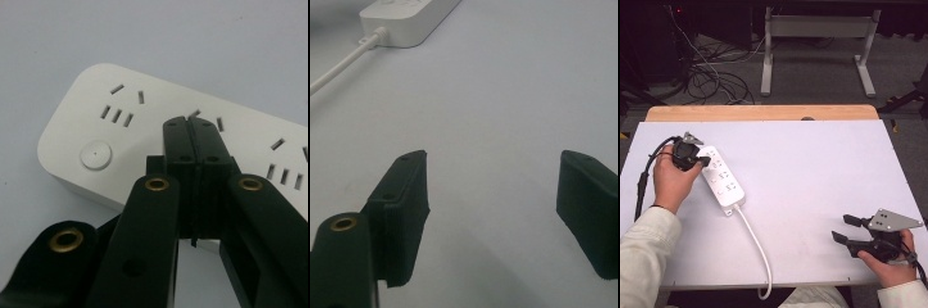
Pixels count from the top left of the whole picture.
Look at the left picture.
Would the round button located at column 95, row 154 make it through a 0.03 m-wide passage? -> yes
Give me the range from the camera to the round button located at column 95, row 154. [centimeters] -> It's 13.0 cm away.
